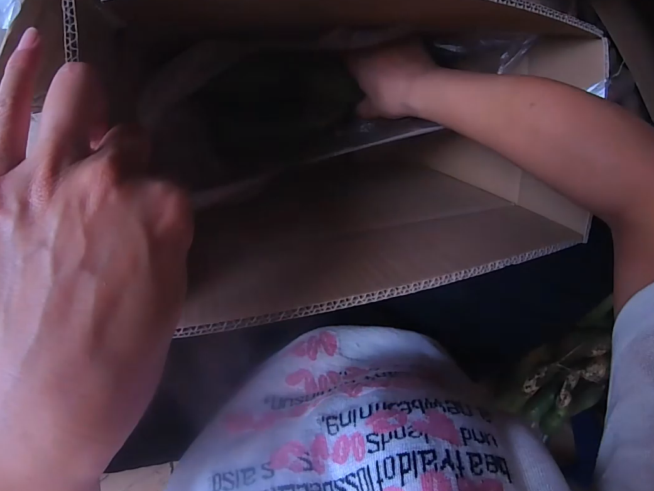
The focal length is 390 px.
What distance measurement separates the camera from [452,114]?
0.868 feet

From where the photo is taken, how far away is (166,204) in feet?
0.362

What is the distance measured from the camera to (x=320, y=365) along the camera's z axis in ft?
1.048

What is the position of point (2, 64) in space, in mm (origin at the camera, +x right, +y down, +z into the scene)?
(-300, -171, 236)

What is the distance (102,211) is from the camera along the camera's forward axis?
96 millimetres

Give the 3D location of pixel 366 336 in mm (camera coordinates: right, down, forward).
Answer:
(37, 84, 353)

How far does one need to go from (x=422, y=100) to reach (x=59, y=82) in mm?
259

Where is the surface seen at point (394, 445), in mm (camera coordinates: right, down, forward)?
(39, 108, 188)

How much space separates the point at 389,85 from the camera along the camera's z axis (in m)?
0.315

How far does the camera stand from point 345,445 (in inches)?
8.18

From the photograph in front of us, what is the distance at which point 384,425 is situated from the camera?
20.4 centimetres

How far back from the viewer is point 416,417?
0.671 ft

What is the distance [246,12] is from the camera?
0.757 feet
